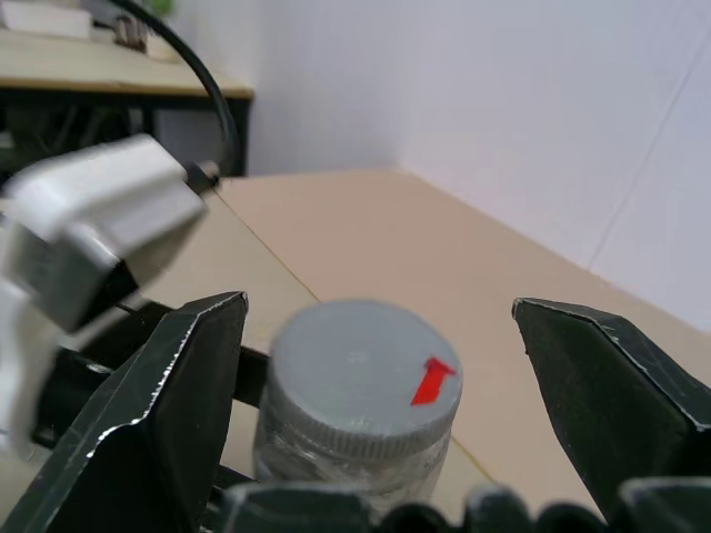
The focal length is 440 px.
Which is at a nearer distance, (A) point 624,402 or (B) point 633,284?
(A) point 624,402

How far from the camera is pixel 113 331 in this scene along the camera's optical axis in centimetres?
13.5

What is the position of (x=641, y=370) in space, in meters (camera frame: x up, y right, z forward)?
(-0.016, 0.043, 0.064)

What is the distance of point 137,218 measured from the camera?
11.3cm

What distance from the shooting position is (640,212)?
0.552 m

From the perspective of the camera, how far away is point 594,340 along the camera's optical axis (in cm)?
7.3

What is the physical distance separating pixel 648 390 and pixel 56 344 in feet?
0.467

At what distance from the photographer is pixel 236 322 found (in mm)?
93

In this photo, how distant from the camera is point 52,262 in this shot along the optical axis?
10.8 centimetres

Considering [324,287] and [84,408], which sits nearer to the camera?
[84,408]

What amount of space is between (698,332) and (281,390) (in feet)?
2.039

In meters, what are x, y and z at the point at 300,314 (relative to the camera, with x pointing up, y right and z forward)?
(-0.014, -0.013, 0.120)

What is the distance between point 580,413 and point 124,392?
75mm

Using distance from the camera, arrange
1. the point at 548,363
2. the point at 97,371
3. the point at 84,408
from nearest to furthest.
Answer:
the point at 84,408 → the point at 548,363 → the point at 97,371

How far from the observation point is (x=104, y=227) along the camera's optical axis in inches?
4.15

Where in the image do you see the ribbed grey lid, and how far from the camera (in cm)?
[361,379], 10.5 cm

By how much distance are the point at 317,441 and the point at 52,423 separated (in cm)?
8.9

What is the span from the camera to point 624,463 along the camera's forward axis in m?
0.067
